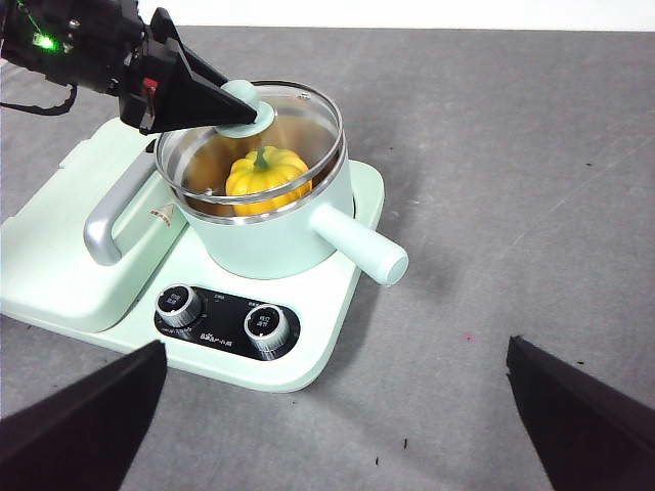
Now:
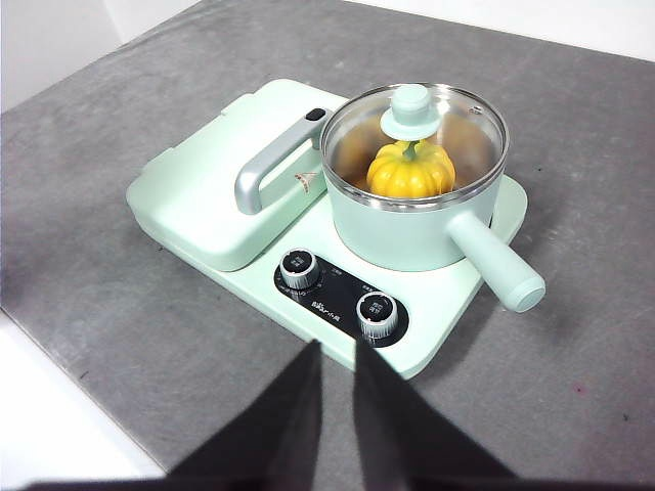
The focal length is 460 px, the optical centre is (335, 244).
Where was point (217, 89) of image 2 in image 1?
[56, 142]
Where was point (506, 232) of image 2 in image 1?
[370, 214]
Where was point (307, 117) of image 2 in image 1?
[147, 150]
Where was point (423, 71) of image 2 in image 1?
[265, 79]
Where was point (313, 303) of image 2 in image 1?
[201, 335]
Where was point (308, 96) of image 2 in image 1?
hidden
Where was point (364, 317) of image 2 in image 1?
[255, 334]
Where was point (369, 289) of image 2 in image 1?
[255, 305]
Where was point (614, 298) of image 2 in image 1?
[479, 246]
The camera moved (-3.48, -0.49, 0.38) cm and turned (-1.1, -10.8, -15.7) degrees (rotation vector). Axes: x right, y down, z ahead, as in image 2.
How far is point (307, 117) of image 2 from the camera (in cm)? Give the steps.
In image 1: (147, 150)
Lens distortion: small
Without the rotation = (147, 150) rotated by (1.1, 10.8, 15.7) degrees = (272, 112)
Parallax in x = 272 - 307 = -35 px
Pixels from centre = 272 - 335 = -63 px
Depth = (focal length * move right - pixels from centre * move ahead) / parallax = (460 * (-3.48) - (-63) * 0.38) / (-35) = (-1600.8 - (-23.94)) / (-35) = -1576.86 / (-35) = 45.1 cm
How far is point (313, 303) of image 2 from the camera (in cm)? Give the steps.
In image 1: (201, 335)
Lens distortion: small
Without the rotation = (201, 335) rotated by (1.1, 10.8, 15.7) degrees = (273, 296)
Parallax in x = 273 - 313 = -40 px
Pixels from centre = 273 - 335 = -62 px
Depth = (focal length * move right - pixels from centre * move ahead) / parallax = (460 * (-3.48) - (-62) * 0.38) / (-40) = (-1600.8 - (-23.56)) / (-40) = -1577.24 / (-40) = 39.4 cm
